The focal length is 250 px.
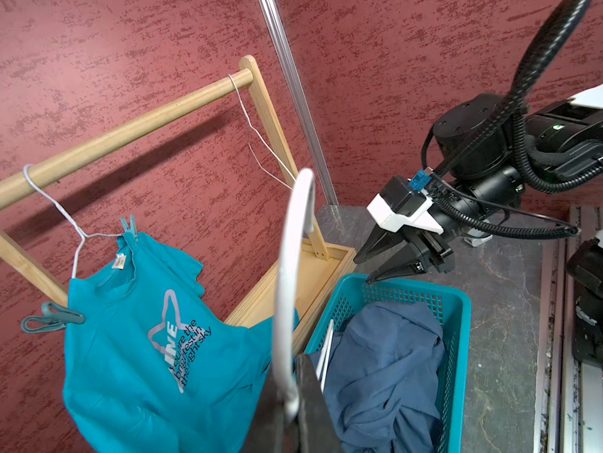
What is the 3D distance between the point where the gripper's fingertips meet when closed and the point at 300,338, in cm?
56.1

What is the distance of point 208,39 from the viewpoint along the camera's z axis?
2.188 feet

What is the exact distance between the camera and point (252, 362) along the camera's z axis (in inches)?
24.18

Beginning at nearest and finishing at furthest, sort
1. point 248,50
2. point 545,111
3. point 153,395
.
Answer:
point 545,111, point 153,395, point 248,50

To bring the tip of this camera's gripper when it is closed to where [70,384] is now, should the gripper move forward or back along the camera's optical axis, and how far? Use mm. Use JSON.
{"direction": "forward", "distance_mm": 154}

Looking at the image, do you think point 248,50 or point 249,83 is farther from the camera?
point 248,50

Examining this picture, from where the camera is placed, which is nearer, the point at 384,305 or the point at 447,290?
the point at 384,305

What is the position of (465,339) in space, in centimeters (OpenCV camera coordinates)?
(26.6, 17.2, 42.9)

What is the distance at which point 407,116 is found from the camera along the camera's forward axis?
77.6cm

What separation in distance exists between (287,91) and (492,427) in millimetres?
964

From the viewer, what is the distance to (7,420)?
454mm

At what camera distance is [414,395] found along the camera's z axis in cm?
39.2

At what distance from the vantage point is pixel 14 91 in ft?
1.358

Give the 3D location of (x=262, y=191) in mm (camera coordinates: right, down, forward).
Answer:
(-136, -112, 859)

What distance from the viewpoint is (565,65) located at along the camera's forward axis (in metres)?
0.547

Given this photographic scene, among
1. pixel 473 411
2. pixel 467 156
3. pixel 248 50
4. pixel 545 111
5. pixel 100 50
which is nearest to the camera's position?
pixel 467 156

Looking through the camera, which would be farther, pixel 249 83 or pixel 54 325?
pixel 249 83

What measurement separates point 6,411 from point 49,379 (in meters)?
0.068

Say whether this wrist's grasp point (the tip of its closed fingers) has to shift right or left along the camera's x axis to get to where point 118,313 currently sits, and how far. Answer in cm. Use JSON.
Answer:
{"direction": "left", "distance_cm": 26.5}

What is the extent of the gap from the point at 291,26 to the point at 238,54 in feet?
0.683

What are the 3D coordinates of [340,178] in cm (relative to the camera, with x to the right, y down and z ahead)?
(15.8, -18.8, 107.2)

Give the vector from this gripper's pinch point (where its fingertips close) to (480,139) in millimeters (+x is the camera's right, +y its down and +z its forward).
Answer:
(178, -129, 160)

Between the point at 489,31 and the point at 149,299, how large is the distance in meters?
0.881

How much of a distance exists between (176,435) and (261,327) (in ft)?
1.233

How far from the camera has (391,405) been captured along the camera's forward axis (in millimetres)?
360

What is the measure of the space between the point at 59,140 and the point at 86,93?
105mm

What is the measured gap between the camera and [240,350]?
661mm
